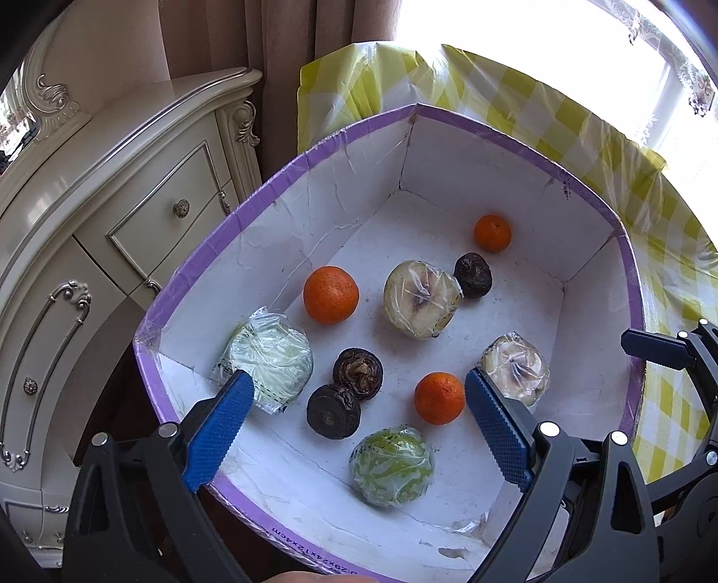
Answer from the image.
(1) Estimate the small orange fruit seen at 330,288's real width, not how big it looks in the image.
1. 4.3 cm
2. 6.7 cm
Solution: 1.
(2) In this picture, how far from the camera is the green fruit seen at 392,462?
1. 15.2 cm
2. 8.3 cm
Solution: 1.
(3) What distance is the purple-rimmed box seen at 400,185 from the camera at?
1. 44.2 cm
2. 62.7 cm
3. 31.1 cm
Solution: 3.
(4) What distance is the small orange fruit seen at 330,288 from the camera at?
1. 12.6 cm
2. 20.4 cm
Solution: 2.
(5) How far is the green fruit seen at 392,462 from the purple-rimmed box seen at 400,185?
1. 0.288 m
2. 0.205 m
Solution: 1.
